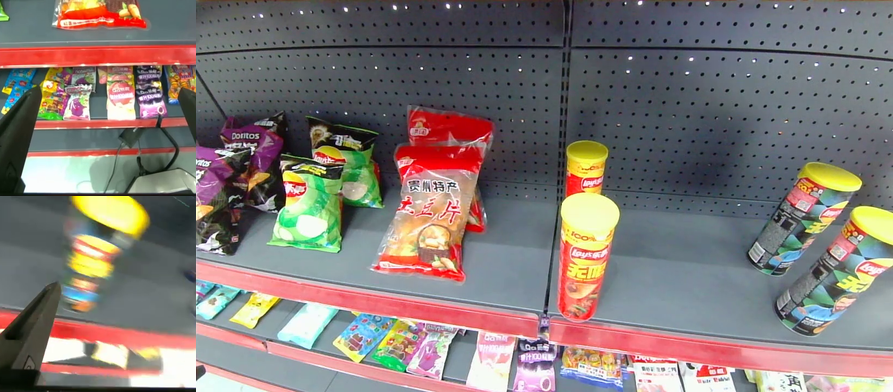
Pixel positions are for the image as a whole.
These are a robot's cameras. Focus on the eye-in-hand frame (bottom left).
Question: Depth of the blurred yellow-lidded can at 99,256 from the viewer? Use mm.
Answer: 212 millimeters

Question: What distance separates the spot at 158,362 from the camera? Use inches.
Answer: 31.5 inches

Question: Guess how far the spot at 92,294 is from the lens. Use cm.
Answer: 28.0 centimeters

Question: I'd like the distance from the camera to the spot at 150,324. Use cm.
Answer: 37.4 centimeters

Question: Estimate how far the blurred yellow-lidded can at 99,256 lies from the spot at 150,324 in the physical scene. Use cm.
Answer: 22.4 centimeters

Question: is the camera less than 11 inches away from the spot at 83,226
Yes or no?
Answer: yes

